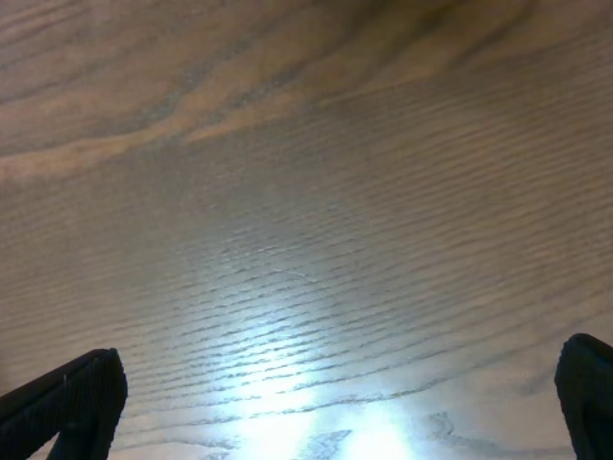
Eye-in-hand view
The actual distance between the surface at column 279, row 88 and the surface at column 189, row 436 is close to 20.8 centimeters.
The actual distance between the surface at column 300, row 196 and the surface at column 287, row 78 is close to 6.0 centimeters.
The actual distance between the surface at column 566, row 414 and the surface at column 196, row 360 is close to 20.2 centimeters.
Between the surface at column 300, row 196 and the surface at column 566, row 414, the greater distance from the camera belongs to the surface at column 300, row 196.
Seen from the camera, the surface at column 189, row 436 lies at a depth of 25.2 centimeters.
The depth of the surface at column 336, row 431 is 24.0 centimeters.
